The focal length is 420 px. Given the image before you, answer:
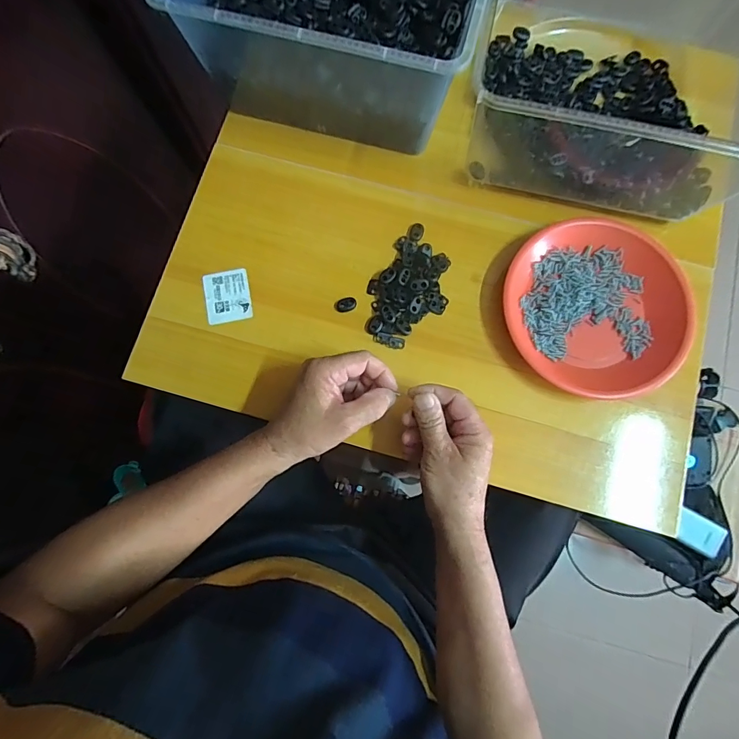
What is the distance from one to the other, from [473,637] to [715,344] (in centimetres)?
106.0

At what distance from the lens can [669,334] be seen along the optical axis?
0.44 m

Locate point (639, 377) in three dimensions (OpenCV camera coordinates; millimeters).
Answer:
(280, 8, 434)

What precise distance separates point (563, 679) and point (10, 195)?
129.9cm

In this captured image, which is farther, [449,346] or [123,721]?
[449,346]

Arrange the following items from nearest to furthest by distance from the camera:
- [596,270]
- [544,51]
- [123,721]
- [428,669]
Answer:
1. [123,721]
2. [428,669]
3. [596,270]
4. [544,51]

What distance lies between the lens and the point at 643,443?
1.414 ft

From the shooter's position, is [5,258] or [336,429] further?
[5,258]

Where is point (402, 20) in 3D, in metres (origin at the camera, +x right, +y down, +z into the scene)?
(0.035, -0.376, 0.444)

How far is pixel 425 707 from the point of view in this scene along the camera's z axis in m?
0.33

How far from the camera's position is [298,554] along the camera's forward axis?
0.40 m

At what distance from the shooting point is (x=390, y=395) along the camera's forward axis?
0.38 metres

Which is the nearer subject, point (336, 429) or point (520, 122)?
point (336, 429)

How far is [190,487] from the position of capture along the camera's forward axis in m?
0.35

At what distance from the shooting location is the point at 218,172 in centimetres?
48.4

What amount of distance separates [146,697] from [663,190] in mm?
610

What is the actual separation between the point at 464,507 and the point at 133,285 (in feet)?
2.00

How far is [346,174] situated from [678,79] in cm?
42.1

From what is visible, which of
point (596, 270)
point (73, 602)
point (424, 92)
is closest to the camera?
point (73, 602)

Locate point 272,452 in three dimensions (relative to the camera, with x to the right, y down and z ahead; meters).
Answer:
(-0.083, 0.071, 0.356)

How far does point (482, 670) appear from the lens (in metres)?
0.34

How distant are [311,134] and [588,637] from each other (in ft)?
3.76

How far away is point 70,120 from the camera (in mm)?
484
